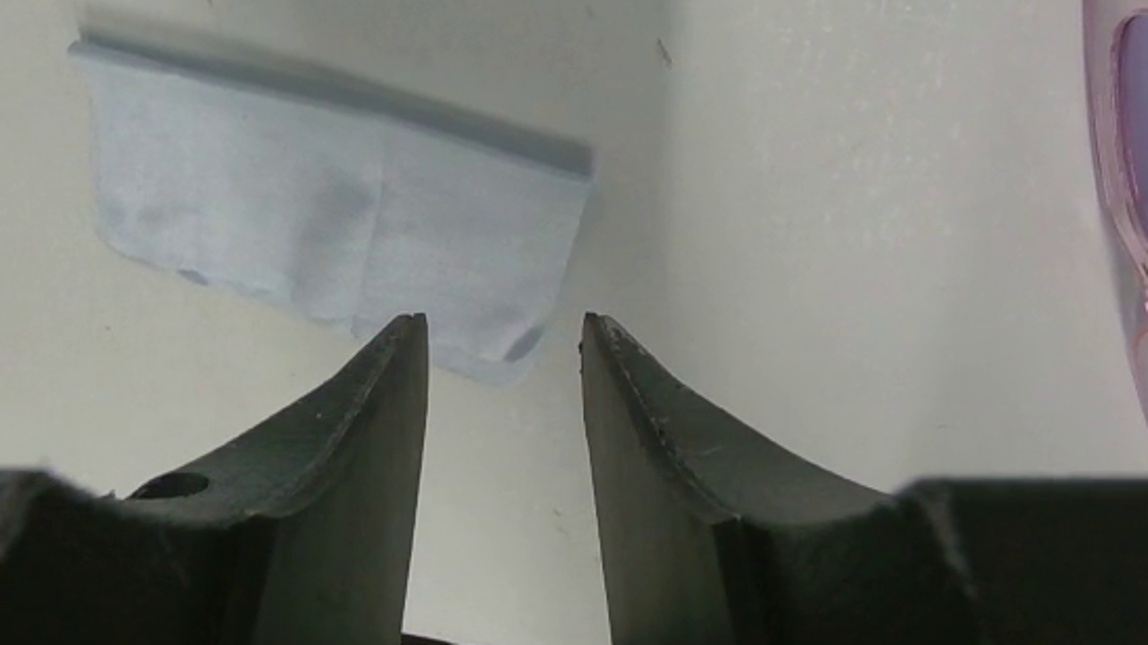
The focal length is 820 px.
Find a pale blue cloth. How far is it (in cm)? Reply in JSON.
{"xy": [353, 204], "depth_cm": 21.9}
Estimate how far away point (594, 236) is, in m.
0.207
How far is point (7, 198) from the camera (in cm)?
24.8
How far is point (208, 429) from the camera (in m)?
0.270
